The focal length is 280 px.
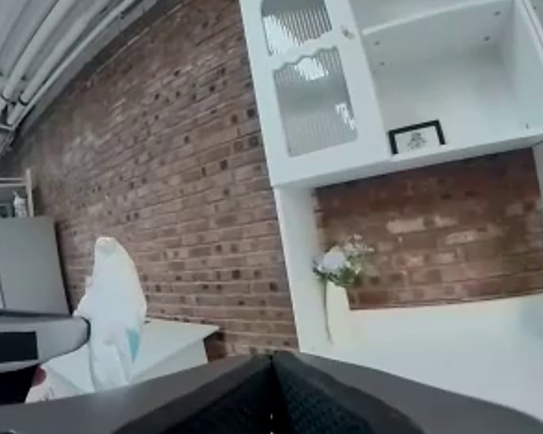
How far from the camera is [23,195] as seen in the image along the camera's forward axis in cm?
215.6

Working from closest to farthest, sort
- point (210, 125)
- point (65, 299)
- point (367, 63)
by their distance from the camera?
point (367, 63) < point (210, 125) < point (65, 299)

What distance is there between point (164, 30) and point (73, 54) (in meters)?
0.724

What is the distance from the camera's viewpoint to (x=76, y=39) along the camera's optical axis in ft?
4.538

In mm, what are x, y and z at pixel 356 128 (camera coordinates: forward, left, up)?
(584, -187, 194)

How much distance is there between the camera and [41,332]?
5.84 inches

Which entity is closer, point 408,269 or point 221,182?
point 408,269

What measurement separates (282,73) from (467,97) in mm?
530

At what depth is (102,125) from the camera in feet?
5.063

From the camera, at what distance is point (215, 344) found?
1233 millimetres

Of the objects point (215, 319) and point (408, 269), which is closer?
point (408, 269)

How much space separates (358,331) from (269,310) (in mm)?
390

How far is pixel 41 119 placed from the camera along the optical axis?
6.771ft

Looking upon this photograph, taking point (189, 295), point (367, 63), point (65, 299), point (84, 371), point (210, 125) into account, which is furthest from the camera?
point (65, 299)

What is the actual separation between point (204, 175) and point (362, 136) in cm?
77.8

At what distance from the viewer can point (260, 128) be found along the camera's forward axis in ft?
3.439

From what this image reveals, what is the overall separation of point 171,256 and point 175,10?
1275 millimetres

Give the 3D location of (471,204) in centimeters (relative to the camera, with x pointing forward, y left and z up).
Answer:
(73.3, -59.9, 3.4)

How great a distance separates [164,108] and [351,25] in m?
1.017

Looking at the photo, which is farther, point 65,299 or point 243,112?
point 65,299

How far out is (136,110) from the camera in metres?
1.382

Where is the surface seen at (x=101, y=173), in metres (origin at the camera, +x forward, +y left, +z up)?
(1.573, 1.051, 0.265)

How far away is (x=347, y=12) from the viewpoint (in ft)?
1.848
